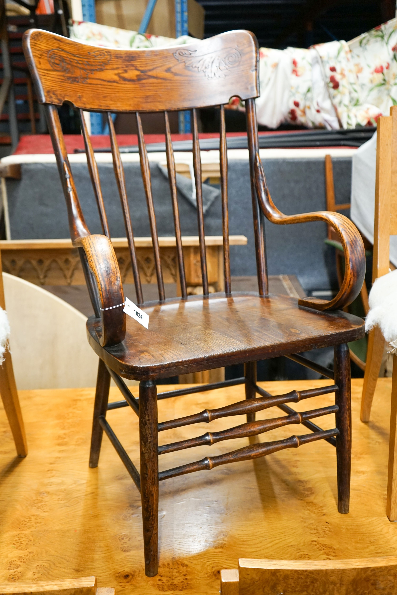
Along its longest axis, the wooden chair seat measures 1.6 feet.
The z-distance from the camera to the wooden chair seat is 3.7 feet.
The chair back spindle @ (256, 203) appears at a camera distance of 4.7 feet.
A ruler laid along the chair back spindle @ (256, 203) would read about 1.5 feet.
